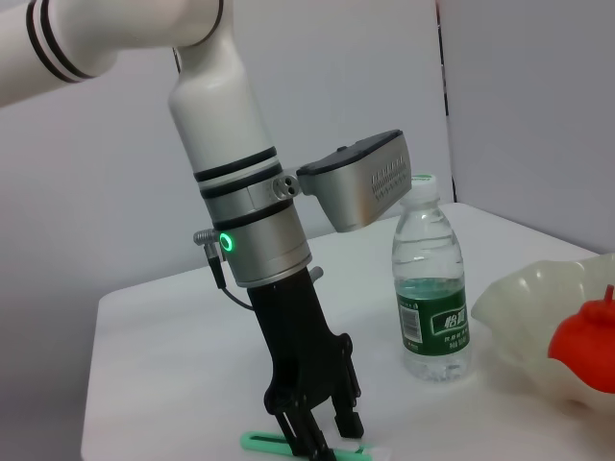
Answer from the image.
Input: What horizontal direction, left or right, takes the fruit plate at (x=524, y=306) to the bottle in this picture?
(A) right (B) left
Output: B
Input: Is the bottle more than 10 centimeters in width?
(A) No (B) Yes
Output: A
